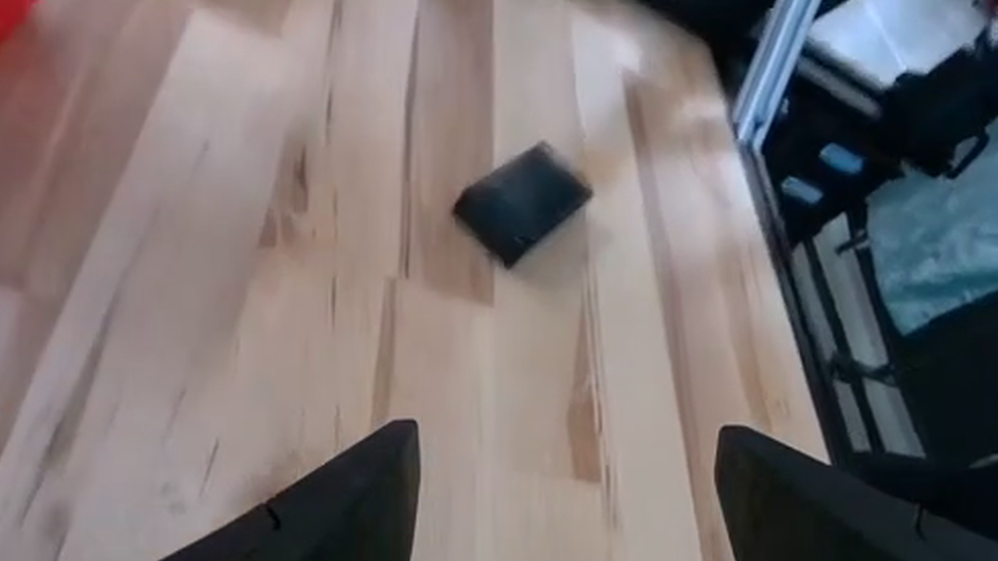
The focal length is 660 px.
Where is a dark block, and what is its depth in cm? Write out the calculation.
Pixel: (529, 196)
Edges: (496, 172), (548, 232)
Span in pixels = √((548 − 496)² + (232 − 172)²) = 79 px
Physical span ≈ 3.3 cm
Distance from the camera = focal length × physical span / span in pixels = 660 × 3.3 / 79 = 27.6 cm
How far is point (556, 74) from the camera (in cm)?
36.5
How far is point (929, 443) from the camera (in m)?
1.943
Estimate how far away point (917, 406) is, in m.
2.003
